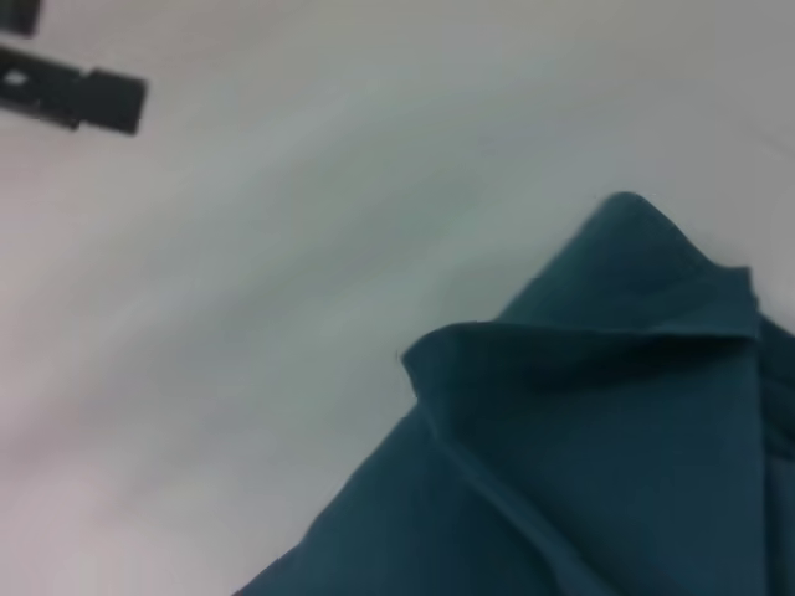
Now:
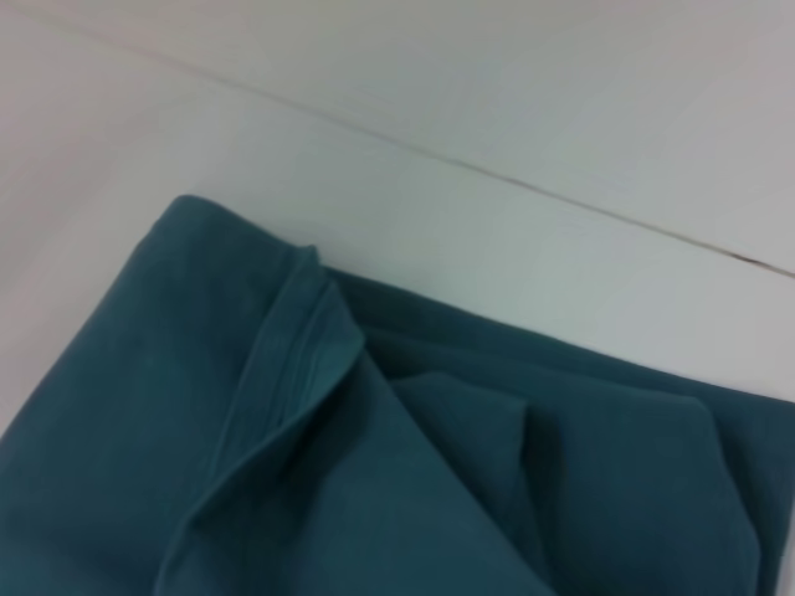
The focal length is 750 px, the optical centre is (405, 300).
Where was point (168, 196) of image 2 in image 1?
[597, 195]
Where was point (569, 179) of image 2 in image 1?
out of view
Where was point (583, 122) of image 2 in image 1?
out of view
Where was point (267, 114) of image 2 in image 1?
[716, 132]
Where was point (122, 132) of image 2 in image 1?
[561, 116]
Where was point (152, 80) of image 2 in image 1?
[599, 68]
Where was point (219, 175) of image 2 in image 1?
[653, 186]
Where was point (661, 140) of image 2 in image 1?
out of view
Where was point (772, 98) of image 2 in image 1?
out of view
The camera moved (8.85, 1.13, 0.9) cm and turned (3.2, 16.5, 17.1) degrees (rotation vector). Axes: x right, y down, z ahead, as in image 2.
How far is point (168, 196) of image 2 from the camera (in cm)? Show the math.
In image 1: (597, 195)
Lens distortion: small
With the camera's turn undone = (597, 195) rotated by (-3.2, -16.5, -17.1) degrees = (348, 221)
Shift in x = 348 - 168 = 180 px
Pixels from centre = 348 - 405 = -57 px
Depth = (focal length × move right - pixels from centre × move ahead) / shift = (750 × 8.85 - (-57) × 0.9) / 180 = (6637.5 - (-51.3)) / 180 = 6688.8 / 180 = 37.2 cm
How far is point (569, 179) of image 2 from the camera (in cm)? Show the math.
In image 1: out of view, so can't triangulate
Depth ≈ 36.5 cm
